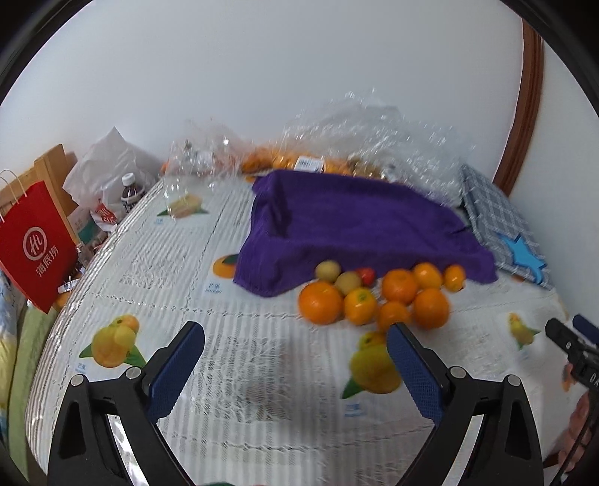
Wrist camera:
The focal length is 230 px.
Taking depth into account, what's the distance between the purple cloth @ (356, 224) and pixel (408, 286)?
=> 5.6 in
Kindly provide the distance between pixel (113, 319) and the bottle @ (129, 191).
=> 13.0 in
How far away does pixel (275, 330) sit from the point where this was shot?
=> 7.8 in
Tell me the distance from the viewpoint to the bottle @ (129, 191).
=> 14.9 in
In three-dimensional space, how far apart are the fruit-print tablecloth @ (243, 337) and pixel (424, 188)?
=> 16.4 in
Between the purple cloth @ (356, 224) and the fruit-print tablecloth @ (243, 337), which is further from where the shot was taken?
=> the purple cloth
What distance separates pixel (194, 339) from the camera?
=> 3.8 in
